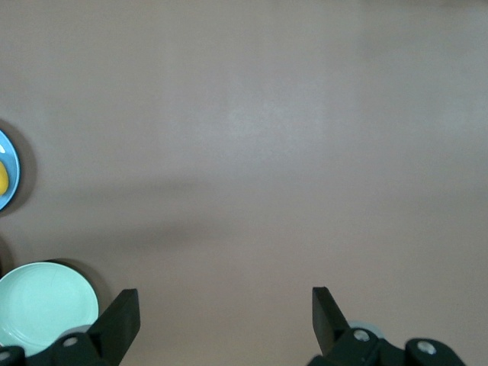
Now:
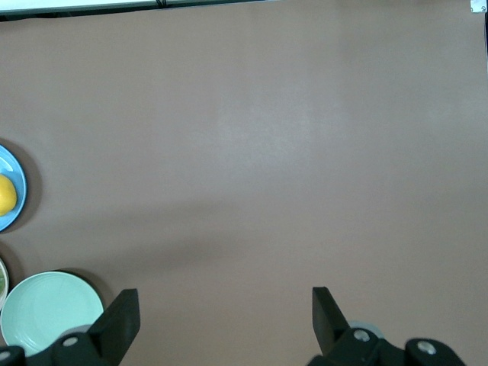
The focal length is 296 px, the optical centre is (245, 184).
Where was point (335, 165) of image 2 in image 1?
[346, 167]
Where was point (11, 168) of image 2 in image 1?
[3, 150]
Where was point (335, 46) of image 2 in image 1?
[355, 43]
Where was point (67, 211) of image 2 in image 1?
[63, 199]
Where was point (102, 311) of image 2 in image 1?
[97, 305]
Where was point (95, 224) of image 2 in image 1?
[93, 214]
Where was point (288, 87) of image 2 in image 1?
[304, 83]
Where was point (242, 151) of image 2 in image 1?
[251, 147]
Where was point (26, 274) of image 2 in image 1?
[16, 263]
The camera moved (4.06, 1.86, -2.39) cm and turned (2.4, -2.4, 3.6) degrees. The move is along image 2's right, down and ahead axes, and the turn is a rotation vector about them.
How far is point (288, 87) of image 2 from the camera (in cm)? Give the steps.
In image 1: (304, 83)
Lens distortion: small
With the camera's turn undone = (304, 83) rotated by (-2.4, 2.4, -3.6) degrees = (310, 92)
Parallax in x = 310 - 288 = 22 px
Pixels from centre = 310 - 245 = 65 px
Depth = (focal length * move right - pixels from centre * move ahead) / parallax = (296 * 4.06 - 65 * (-2.39)) / 22 = (1201.76 - (-155.35)) / 22 = 1357.11 / 22 = 61.7 cm
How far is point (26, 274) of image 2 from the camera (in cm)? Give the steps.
In image 1: (16, 263)
Lens distortion: small
With the camera's turn undone = (16, 263) rotated by (-2.4, 2.4, -3.6) degrees = (38, 287)
Parallax in y = 287 - 274 = 13 px
Pixels from centre = 287 - 184 = 103 px
Depth = (focal length * move down - pixels from centre * move ahead) / parallax = (296 * 1.86 - 103 * (-2.39)) / 13 = (550.56 - (-246.17)) / 13 = 796.73 / 13 = 61.3 cm
